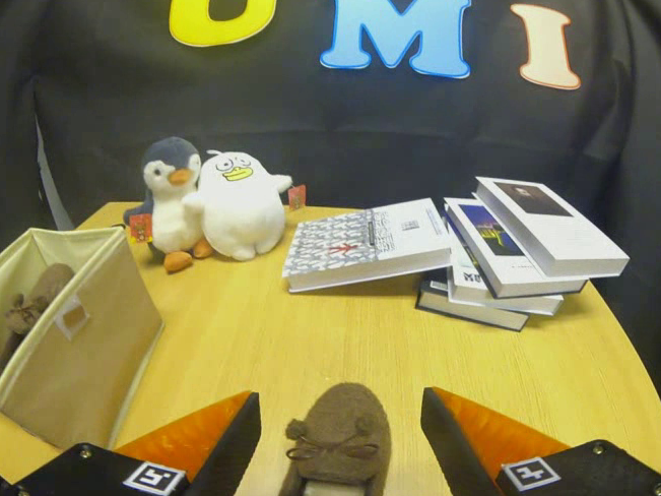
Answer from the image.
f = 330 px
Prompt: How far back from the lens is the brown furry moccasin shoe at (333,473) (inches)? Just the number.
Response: 8.4

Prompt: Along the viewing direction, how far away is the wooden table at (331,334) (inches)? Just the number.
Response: 15.8

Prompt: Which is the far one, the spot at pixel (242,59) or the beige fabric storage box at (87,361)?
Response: spot at pixel (242,59)

